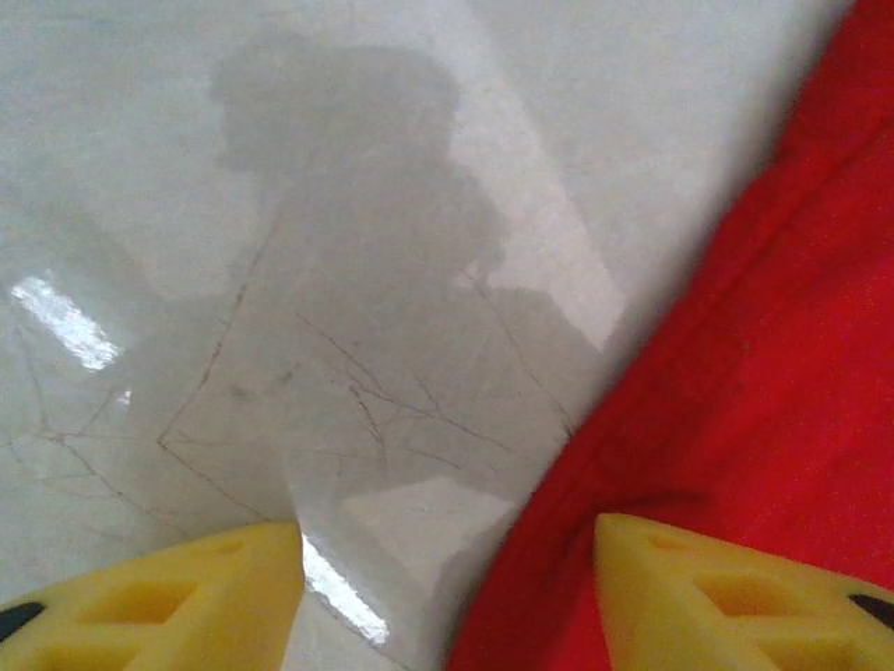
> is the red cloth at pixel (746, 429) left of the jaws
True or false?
False.
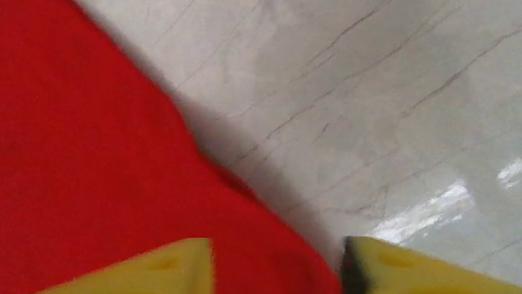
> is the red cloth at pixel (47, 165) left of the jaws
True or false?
True.
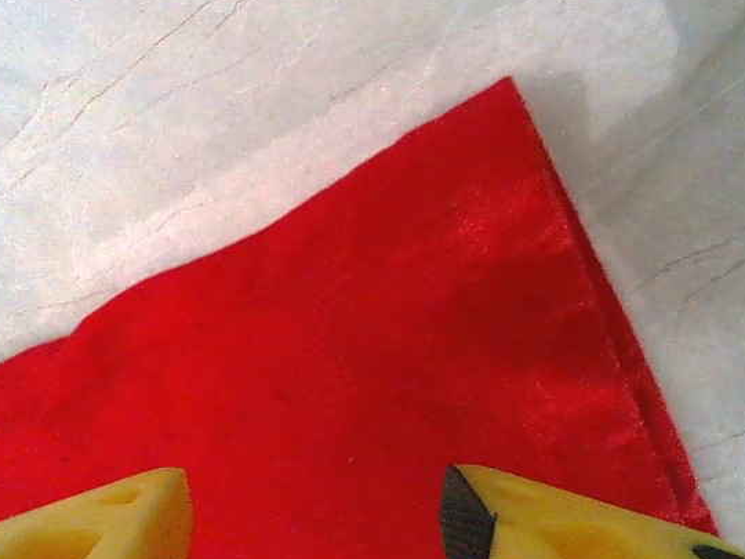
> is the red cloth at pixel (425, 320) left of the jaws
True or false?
False.
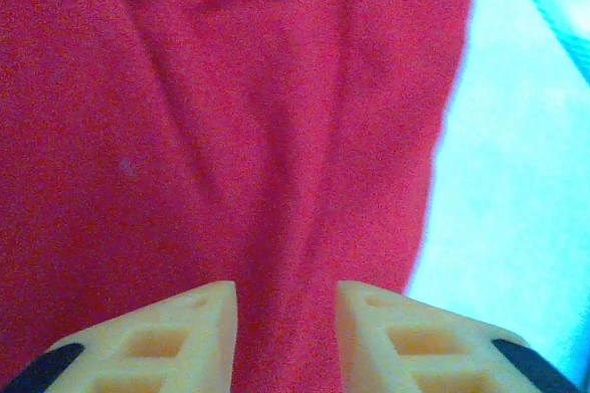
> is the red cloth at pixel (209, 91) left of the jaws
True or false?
True.
